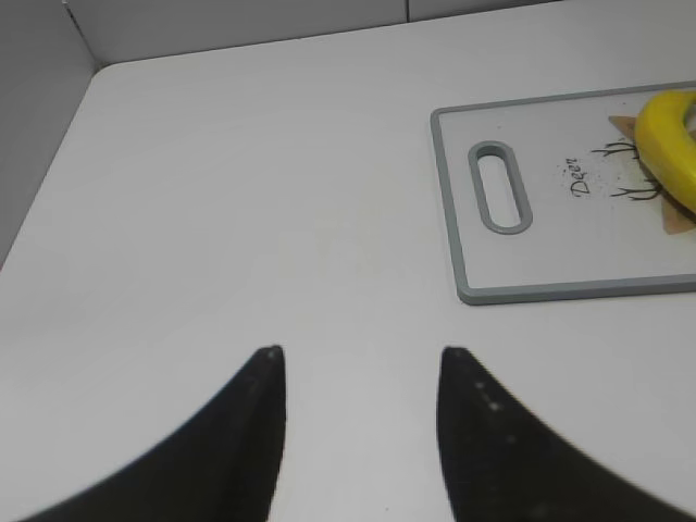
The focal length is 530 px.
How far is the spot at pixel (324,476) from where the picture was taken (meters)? 0.330 meters.
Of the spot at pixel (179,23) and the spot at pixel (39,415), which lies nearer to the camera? The spot at pixel (39,415).
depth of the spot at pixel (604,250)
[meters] 0.404 meters.
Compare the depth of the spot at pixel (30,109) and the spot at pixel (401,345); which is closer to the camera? The spot at pixel (401,345).
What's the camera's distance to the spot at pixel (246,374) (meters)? 0.102 meters.
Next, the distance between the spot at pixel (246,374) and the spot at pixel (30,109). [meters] 0.557 meters.
